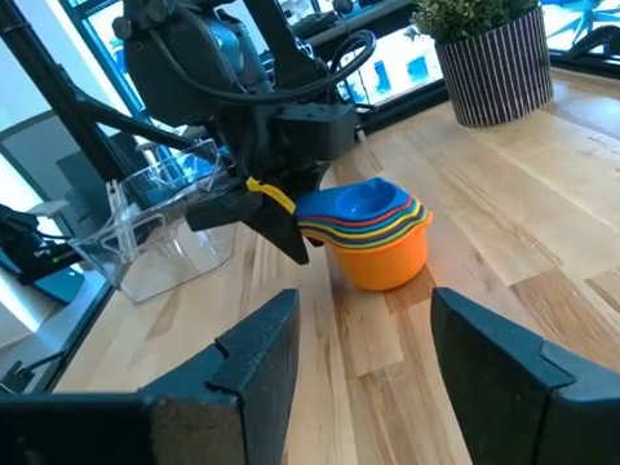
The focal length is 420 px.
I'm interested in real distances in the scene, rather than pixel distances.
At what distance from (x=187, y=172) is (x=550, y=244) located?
56.4cm

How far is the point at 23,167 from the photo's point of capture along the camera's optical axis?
1.954 metres

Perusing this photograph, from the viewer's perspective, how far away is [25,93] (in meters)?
2.892

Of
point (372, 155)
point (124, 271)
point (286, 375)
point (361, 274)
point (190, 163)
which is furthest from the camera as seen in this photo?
point (190, 163)

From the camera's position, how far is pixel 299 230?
1.197ft

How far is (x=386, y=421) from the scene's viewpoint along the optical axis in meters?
0.253

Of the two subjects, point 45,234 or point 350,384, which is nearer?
point 350,384

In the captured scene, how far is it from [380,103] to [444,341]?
0.735m

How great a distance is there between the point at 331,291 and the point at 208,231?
21.4cm

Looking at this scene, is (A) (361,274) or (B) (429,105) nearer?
(A) (361,274)

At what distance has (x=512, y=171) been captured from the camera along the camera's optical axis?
0.428 m

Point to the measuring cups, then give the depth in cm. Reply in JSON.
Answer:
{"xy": [377, 235], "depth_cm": 32.6}

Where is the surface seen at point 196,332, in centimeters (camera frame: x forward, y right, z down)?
(43.0, -11.4, 10.2)

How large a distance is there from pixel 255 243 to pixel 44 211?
153.6 cm

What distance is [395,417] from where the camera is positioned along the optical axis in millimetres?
252

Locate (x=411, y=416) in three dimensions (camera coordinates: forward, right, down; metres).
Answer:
(0.248, 0.061, 0.111)

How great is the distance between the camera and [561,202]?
35.4 centimetres

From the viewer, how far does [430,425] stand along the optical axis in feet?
0.782
